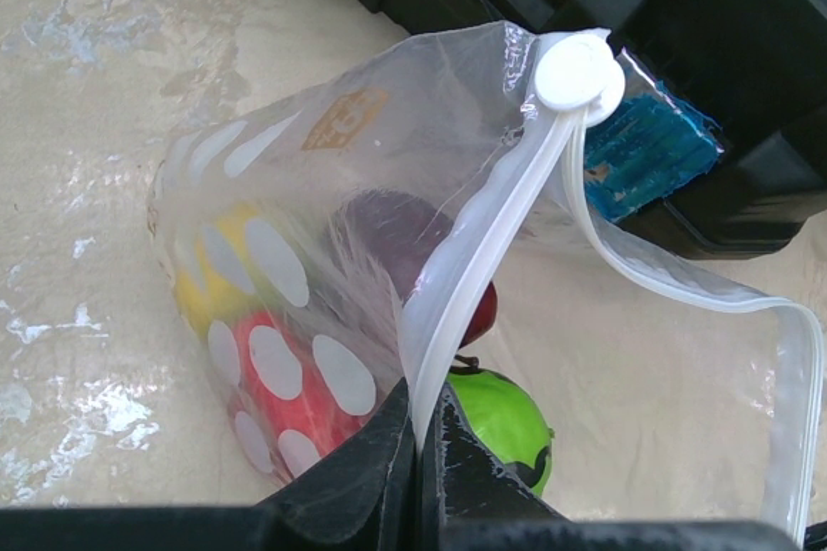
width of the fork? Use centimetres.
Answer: Fork not visible.
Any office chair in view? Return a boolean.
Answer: False
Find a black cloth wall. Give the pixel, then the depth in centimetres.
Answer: Black cloth wall not visible.
How far from the camera would you say the white slider is? Use centimetres.
Answer: 11.5 cm.
